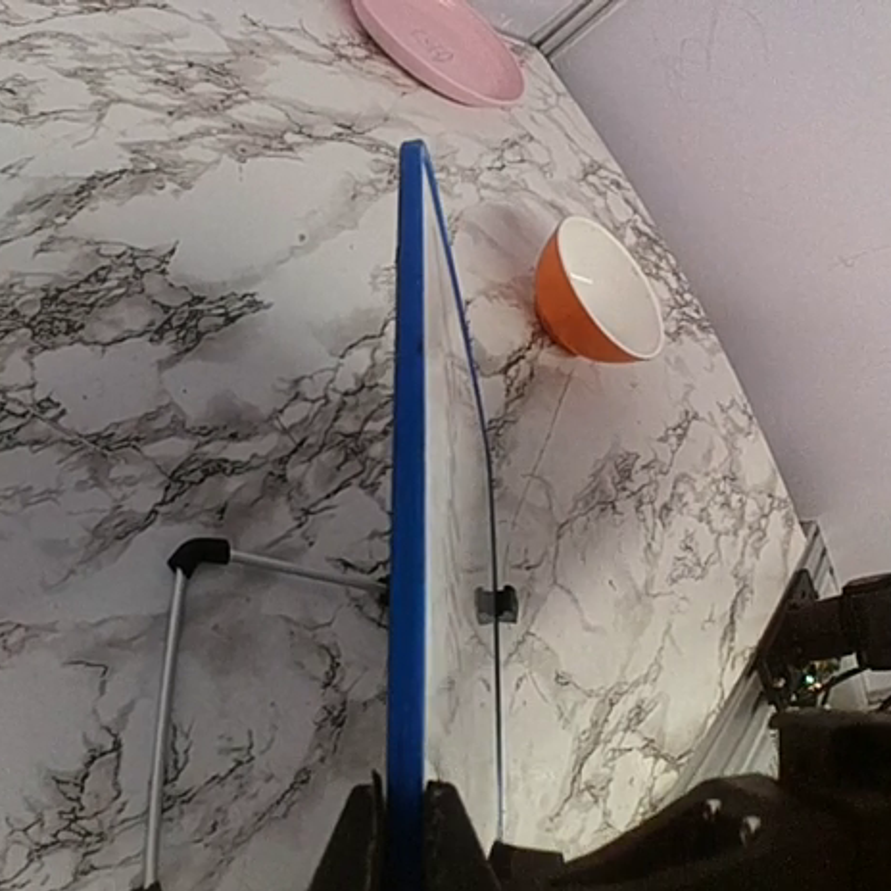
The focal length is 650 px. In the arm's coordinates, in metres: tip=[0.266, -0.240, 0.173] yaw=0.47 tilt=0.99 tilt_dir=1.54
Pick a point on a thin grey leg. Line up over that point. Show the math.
Thin grey leg: at (166, 730)
Where the gripper would land: (144, 752)
Gap right in the image: about 0.008 m
Gap up in the image: about 0.009 m
Image right, in the arm's axes = (cos(yaw), sin(yaw)) = (cos(0.47), sin(0.47)) = (0.892, 0.453)
Image up, in the arm's axes = (-sin(yaw), cos(yaw)) = (-0.453, 0.892)
Move = gap right * image right + gap up * image up = 0.008 * (0.892, 0.453) + 0.009 * (-0.453, 0.892) = (0.003, 0.012) m
New position = tip + move = (0.266, -0.240) + (0.003, 0.012) = (0.269, -0.228) m
Length of the move = sqrt(0.003^2 + 0.012^2) = 0.012 m
Lined up before the move (within 0.02 m)? 0.012 < 0.02, so yes
